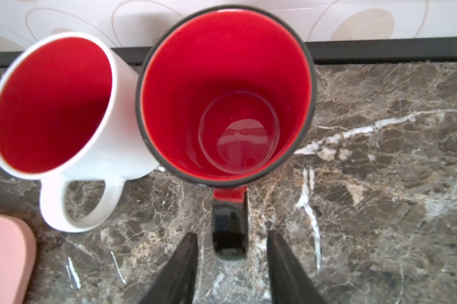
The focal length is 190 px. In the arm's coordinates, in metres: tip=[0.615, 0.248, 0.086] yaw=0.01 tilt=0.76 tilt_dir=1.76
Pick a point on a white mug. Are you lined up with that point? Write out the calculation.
White mug: at (52, 103)
Spot straight below the gripper: (230, 241)
Error right in the image ≈ -0.130 m
Error up in the image ≈ 0.079 m
Image right, in the arm's axes = (cos(yaw), sin(yaw)) = (cos(0.01), sin(0.01)) = (1.000, 0.010)
Image up, in the arm's axes = (-sin(yaw), cos(yaw)) = (-0.010, 1.000)
Move = error right · image right + error up · image up = -0.130 · (1.000, 0.010) + 0.079 · (-0.010, 1.000) = (-0.131, 0.078) m
Goal = tip + move = (0.615, 0.248) + (-0.131, 0.078) = (0.484, 0.326) m
Length of the move = √((-0.131)² + 0.078²) = 0.152 m
Lined up (within 0.02 m)? 0.152 ≥ 0.02, so no
